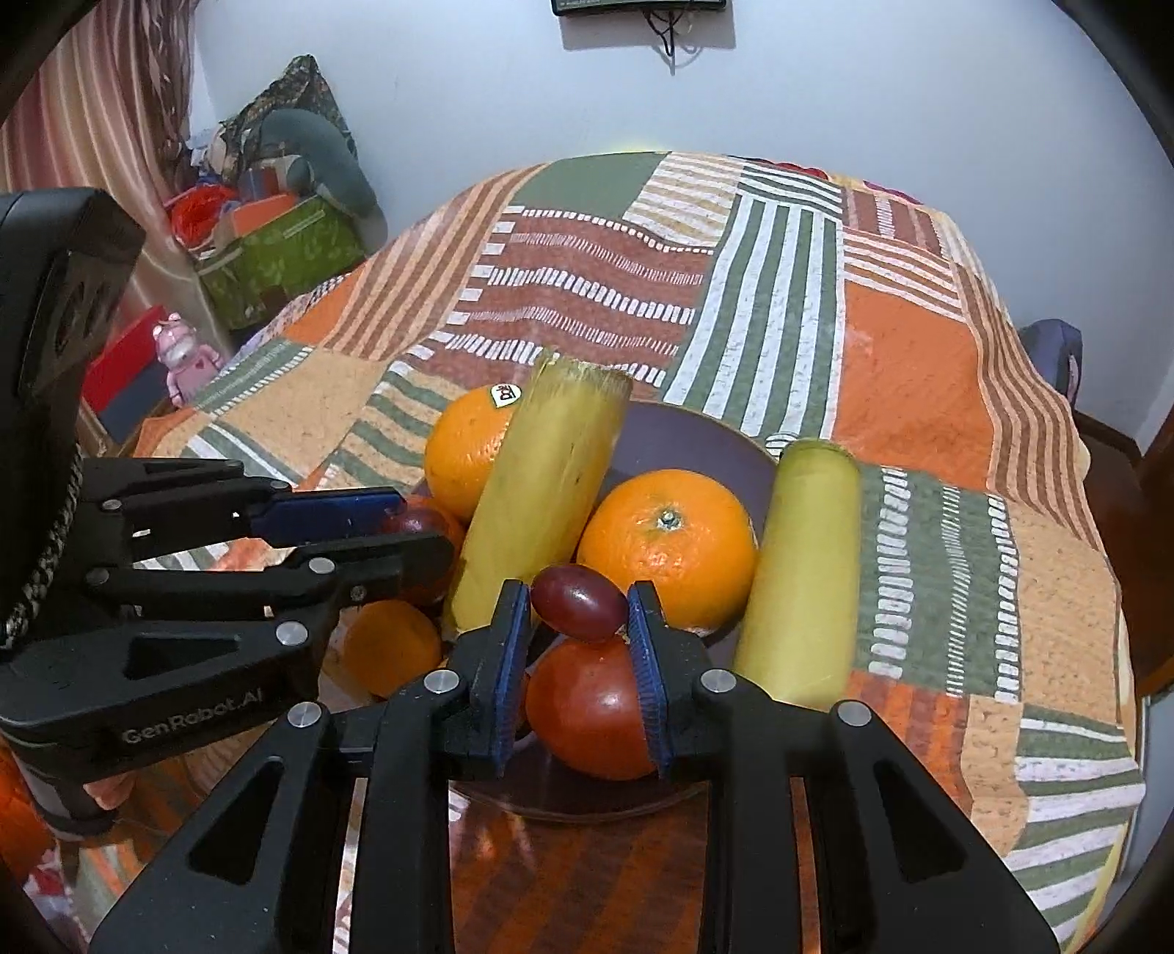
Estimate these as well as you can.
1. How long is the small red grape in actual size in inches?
1.0 inches
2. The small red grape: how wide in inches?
0.7 inches
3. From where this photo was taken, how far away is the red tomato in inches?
4.3 inches
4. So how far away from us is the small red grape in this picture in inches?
4.3 inches
